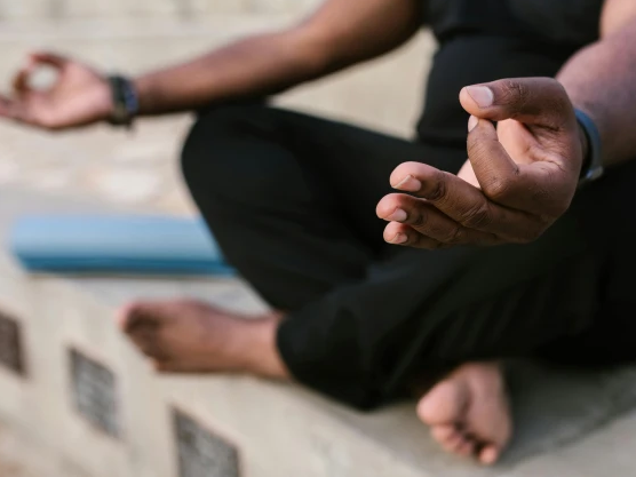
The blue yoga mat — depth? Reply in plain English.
The range from the camera to the blue yoga mat is 242 cm.

